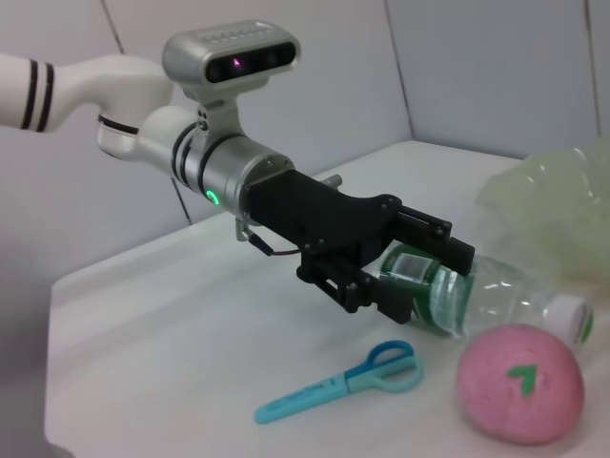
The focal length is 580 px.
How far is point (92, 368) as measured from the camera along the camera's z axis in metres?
0.555

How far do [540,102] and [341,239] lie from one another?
42.3cm

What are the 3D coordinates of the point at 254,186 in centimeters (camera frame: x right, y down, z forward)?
(-4.0, -3.1, 40.7)

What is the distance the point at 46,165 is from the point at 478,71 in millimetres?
588

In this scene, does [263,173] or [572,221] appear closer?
[263,173]

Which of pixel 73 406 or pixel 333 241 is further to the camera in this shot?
pixel 73 406

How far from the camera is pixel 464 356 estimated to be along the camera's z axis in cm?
34.1

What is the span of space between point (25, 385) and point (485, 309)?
0.726 m

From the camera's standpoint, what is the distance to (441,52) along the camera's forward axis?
0.812 m

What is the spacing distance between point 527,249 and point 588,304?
168 millimetres

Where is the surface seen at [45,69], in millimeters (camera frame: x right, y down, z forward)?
(-218, -132, 478)

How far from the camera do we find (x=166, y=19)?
31.28 inches

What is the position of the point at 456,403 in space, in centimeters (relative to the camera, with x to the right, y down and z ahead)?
(9.3, 11.1, 37.3)

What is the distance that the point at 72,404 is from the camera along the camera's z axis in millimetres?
506

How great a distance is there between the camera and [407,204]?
0.718 meters

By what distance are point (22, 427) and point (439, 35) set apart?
830 mm

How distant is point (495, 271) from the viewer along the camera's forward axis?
406 millimetres

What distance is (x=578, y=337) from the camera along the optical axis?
36.1 centimetres

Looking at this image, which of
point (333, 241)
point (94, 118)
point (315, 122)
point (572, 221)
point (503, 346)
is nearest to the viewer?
point (503, 346)

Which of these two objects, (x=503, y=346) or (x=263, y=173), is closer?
(x=503, y=346)

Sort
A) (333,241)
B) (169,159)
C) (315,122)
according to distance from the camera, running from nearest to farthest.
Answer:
1. (333,241)
2. (169,159)
3. (315,122)

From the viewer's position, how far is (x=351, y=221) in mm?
370

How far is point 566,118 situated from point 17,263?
72.5cm
